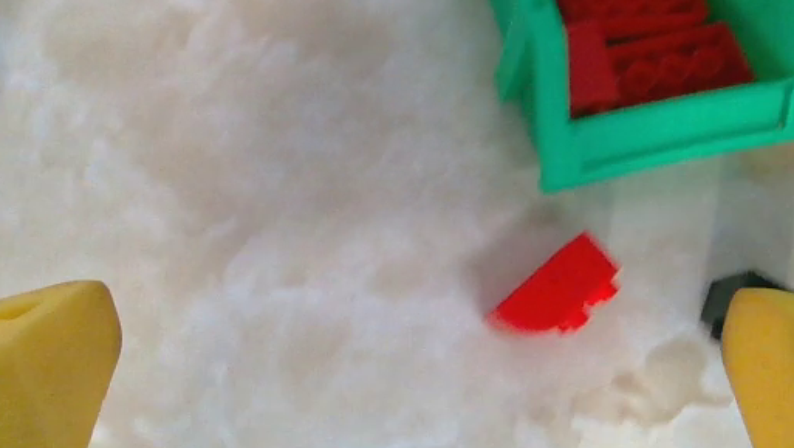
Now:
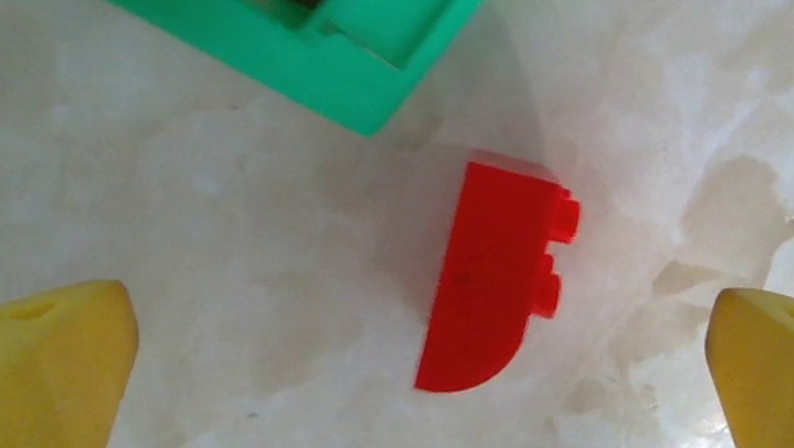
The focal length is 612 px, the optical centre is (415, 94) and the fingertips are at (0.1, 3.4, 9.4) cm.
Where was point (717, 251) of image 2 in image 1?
[657, 383]
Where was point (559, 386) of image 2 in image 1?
[531, 399]
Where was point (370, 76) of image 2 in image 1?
[572, 164]
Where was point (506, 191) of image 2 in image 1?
[592, 257]
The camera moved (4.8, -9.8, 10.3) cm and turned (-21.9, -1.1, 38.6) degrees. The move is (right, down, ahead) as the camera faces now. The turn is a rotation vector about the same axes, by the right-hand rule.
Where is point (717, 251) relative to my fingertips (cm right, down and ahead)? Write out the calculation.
Match in image 1: (657, 383)
Lens distortion: small
Corrected for the turn = (657, 383) rotated by (21.9, 1.1, -38.6) degrees = (707, -56)
Disparity in y = -56 - 251 = -307 px
Pixels from centre = -56 - 94 = -150 px
Depth = (focal length * move down - pixels from centre * move ahead) / disparity = (612 * (-9.8) - (-150) * 10.3) / (-307) = (-5997.6 - (-1545)) / (-307) = -4452.6 / (-307) = 14.5 cm
Right of the camera = (x - centre x) * depth / focal length = (717 - 415) * 14.5 / 612 = 7.2 cm
Down from the camera = (y - centre y) * depth / focal length = (251 - 94) * 14.5 / 612 = 3.7 cm
From the fingertips = (right, down, depth) - fingertips = (7.2, 3.7, 14.5) - (0.1, 3.4, 9.4) = (7.1, 0.3, 5.1) cm
Would closing now pinch that exact spot? no
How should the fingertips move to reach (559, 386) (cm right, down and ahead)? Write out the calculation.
Match in image 1: (531, 399)
Lens distortion: small
Corrected for the turn = (531, 399) rotated by (21.9, 1.1, -38.6) degrees = (614, 31)
Disparity in y = 31 - 386 = -355 px
Pixels from centre = 31 - 94 = -63 px
Depth = (focal length * move down - pixels from centre * move ahead) / disparity = (612 * (-9.8) - (-63) * 10.3) / (-355) = (-5997.6 - (-648.9)) / (-355) = -5348.7 / (-355) = 15.1 cm
Right of the camera = (x - centre x) * depth / focal length = (559 - 415) * 15.1 / 612 = 3.6 cm
Down from the camera = (y - centre y) * depth / focal length = (386 - 94) * 15.1 / 612 = 7.2 cm
From the fingertips = (right, down, depth) - fingertips = (3.6, 7.2, 15.1) - (0.1, 3.4, 9.4) = (3.5, 3.8, 5.7) cm
Would closing now pinch that exact spot? no
